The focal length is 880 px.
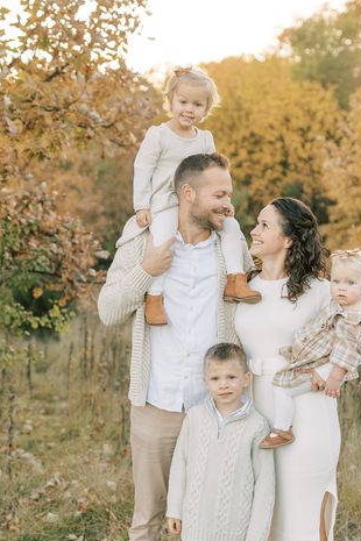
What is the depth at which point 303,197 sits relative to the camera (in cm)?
1997

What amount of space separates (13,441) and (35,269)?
1.33 m

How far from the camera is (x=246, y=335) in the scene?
141 inches

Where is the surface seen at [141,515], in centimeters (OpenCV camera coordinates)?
(-17, 105, 375)

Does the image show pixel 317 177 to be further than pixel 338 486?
Yes

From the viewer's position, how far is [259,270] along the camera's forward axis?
3735 millimetres

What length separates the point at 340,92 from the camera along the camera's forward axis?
23146 millimetres

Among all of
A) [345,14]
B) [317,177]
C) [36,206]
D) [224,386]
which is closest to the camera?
[224,386]

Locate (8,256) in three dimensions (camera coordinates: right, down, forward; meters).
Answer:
(-1.22, -0.10, 6.32)

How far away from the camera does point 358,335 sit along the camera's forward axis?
3397 mm

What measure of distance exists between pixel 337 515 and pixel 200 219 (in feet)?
7.54

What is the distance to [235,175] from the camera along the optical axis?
20071 millimetres

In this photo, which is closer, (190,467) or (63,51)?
(190,467)

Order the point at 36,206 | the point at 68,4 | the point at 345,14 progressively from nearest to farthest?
the point at 68,4 → the point at 36,206 → the point at 345,14

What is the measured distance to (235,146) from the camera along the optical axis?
20619 mm

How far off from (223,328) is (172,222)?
49 centimetres

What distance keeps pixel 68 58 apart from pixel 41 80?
21 cm

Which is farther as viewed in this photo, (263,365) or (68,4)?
(68,4)

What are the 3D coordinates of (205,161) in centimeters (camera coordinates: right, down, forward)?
(10, -44, 357)

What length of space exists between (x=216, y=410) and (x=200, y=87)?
54.0 inches

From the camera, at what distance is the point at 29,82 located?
493 cm

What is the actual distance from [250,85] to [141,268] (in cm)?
1788

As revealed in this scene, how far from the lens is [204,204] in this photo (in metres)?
3.56
